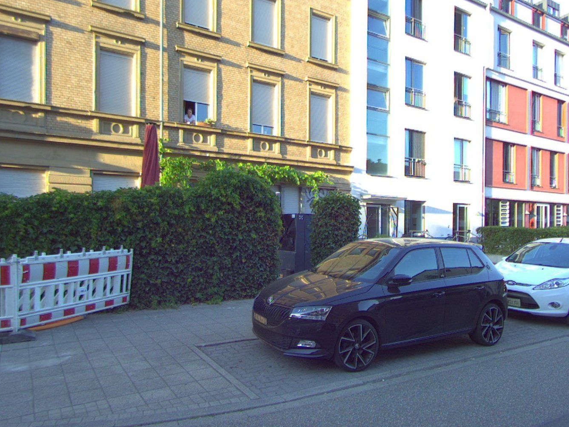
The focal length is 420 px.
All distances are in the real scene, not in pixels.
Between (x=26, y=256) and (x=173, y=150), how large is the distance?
9.85m

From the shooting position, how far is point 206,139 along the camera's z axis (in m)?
16.0

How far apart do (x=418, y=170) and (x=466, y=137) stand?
4.52 m

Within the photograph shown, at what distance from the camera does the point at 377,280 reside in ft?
17.0

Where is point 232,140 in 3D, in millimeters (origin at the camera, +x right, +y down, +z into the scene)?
(-2069, -2780, 16599)

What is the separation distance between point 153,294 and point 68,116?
849 cm

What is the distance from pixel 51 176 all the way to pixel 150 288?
7589 millimetres

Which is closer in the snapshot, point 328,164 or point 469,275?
point 469,275

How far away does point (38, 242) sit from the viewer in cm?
694

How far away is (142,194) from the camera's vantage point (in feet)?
25.6

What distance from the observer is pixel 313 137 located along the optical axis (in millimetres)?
18955

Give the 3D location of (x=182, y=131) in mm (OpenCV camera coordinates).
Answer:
(-3795, -2938, 15547)

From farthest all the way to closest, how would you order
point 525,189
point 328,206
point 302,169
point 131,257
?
point 525,189 > point 302,169 > point 328,206 > point 131,257

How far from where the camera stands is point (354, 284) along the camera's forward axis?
16.5 feet

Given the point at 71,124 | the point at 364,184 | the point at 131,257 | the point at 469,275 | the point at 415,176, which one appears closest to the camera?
the point at 469,275

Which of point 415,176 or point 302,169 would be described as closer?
point 302,169

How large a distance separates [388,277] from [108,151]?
1181 cm

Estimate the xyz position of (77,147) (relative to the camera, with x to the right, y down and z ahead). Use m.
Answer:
(-6.78, -2.08, 13.60)

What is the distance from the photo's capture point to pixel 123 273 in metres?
7.59

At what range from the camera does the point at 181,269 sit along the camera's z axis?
325 inches

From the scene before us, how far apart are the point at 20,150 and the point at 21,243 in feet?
24.4

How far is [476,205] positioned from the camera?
24.9 m

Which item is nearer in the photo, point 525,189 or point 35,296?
point 35,296
